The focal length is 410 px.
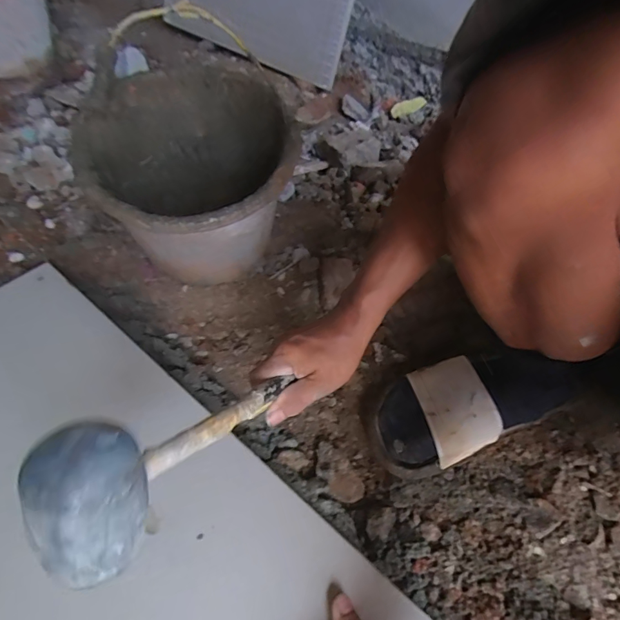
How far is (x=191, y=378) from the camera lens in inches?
19.87

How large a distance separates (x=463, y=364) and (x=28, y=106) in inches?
42.43

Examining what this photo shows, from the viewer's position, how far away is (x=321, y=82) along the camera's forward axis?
101.4cm

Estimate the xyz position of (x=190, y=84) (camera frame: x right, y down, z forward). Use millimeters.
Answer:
(-166, -313, 571)

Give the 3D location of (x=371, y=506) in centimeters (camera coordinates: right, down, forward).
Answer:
(6.5, 20.7, 43.2)

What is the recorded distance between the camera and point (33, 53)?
1.03 metres

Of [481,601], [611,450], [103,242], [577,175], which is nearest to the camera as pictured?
[577,175]

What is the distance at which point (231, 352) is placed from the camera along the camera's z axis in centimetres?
54.4

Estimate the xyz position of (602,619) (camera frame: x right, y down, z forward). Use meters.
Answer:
(0.282, 0.297, 0.396)

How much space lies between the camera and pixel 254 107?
1.815 ft

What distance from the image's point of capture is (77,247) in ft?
2.08

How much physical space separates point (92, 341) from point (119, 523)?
0.35 m

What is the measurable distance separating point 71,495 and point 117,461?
2.4cm

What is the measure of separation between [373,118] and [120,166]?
64.1 centimetres

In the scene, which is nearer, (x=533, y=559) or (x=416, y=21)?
(x=533, y=559)

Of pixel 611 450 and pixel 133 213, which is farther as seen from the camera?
pixel 611 450

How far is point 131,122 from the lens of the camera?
55.9 centimetres

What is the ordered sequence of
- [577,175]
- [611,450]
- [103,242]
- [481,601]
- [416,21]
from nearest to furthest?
[577,175]
[481,601]
[611,450]
[103,242]
[416,21]

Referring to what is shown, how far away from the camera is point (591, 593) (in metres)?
0.41

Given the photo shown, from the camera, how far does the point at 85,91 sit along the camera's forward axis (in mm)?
1044

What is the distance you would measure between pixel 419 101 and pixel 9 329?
946 millimetres

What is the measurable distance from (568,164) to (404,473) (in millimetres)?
342
